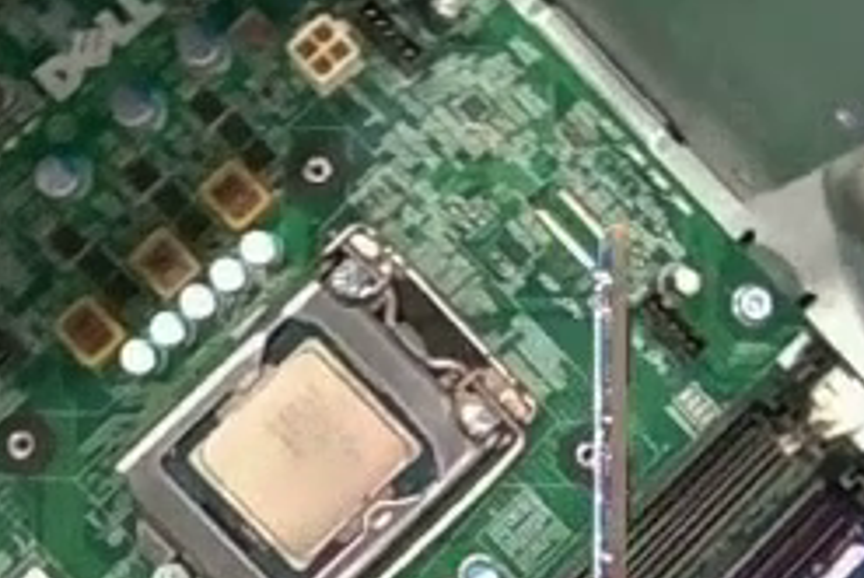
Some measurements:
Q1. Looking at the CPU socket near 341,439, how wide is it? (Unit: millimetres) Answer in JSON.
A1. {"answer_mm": 66}

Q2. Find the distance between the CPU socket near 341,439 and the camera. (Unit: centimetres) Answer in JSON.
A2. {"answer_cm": 25.6}

